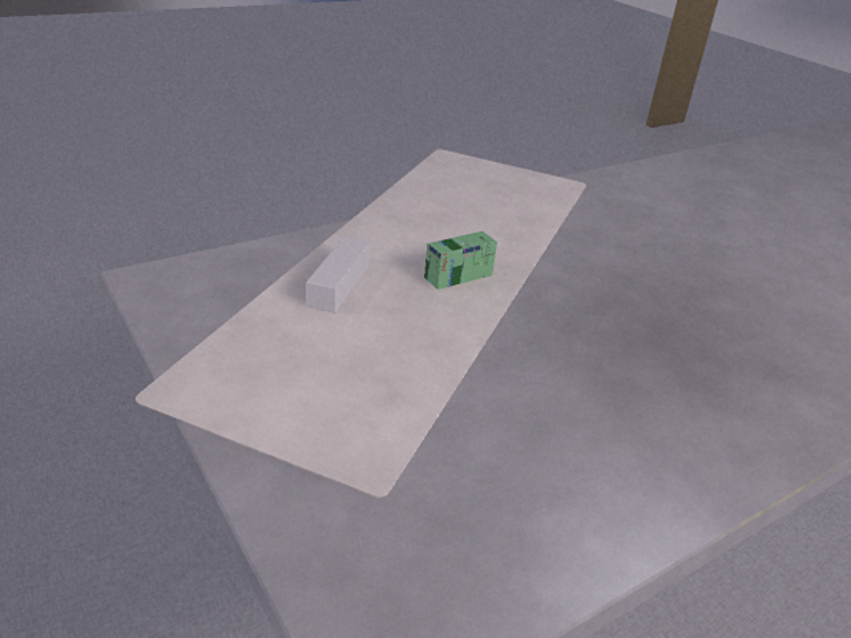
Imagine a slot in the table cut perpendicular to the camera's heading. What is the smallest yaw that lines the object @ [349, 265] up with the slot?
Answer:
about 74°
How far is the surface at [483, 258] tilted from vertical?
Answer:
about 0°
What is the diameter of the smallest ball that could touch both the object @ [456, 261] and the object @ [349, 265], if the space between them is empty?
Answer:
about 6.5 cm
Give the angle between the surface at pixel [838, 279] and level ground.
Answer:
about 0°
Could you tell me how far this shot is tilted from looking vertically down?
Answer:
about 56°
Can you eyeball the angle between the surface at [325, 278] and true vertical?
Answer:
about 89°
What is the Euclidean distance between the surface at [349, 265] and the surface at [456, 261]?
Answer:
about 11.5 cm
